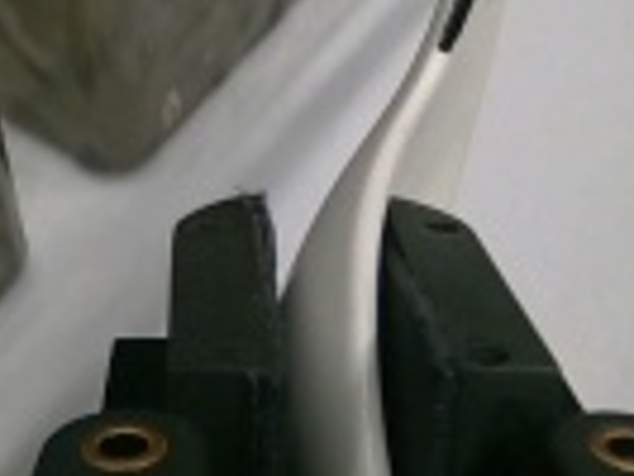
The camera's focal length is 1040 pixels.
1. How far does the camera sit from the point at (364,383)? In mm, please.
89 millimeters.
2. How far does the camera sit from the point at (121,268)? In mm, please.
221 millimeters.
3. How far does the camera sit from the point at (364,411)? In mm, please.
88 millimeters.
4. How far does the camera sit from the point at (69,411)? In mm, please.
201 millimeters.
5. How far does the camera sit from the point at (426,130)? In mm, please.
112 millimeters.
